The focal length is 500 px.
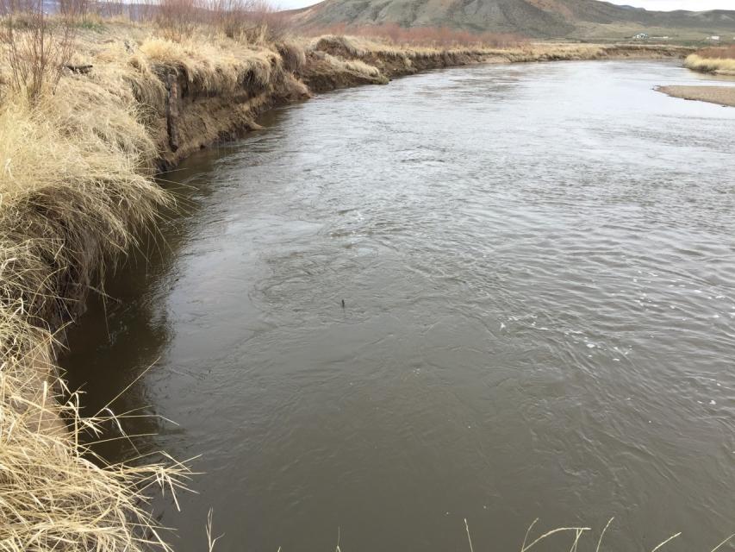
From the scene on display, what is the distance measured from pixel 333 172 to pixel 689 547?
799 cm

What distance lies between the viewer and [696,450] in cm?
327

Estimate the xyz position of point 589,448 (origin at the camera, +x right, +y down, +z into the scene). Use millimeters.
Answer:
(1441, 1114, 3254)

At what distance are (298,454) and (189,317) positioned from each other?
213 centimetres

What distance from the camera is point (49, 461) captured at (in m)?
2.13

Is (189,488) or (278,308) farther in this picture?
(278,308)

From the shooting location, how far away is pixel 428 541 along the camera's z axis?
266cm

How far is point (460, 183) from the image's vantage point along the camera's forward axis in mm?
8969

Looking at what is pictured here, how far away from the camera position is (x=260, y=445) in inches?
128

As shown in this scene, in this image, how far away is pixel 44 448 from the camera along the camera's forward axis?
6.91ft

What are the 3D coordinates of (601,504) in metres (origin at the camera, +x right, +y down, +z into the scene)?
(1.33, 1.30, 2.86)

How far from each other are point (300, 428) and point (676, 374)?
9.84ft

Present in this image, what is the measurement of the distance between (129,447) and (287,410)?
103 centimetres

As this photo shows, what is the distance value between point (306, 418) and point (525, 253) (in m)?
3.78

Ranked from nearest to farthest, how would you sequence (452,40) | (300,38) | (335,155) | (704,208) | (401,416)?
(401,416)
(704,208)
(335,155)
(300,38)
(452,40)

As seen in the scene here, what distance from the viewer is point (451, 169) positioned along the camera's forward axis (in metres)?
9.88

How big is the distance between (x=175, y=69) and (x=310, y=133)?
3.70 m

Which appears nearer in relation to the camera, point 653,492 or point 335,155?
point 653,492

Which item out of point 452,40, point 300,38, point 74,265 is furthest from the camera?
point 452,40

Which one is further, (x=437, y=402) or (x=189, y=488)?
(x=437, y=402)

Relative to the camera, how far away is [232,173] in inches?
369

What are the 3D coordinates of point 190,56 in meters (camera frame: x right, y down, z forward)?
(-4.03, -5.00, 11.45)

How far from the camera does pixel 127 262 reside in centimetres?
576
